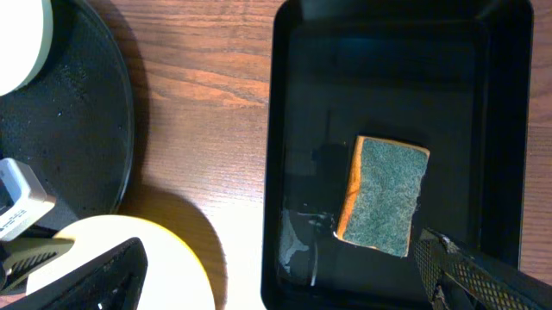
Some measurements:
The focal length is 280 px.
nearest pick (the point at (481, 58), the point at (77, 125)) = the point at (481, 58)
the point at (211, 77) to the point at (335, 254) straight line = 21 cm
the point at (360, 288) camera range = 25 cm
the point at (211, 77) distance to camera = 28 cm
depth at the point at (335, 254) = 26 cm
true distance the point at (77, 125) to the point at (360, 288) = 34 cm
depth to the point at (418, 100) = 25 cm
